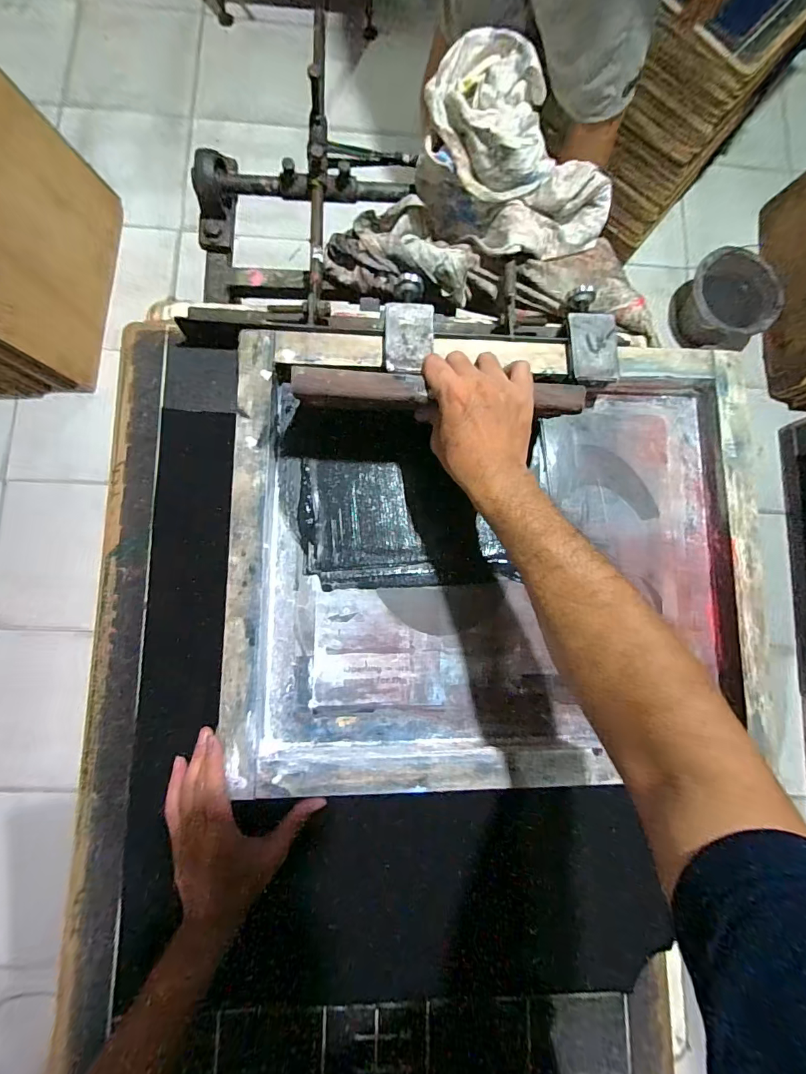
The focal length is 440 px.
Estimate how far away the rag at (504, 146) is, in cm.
49.5
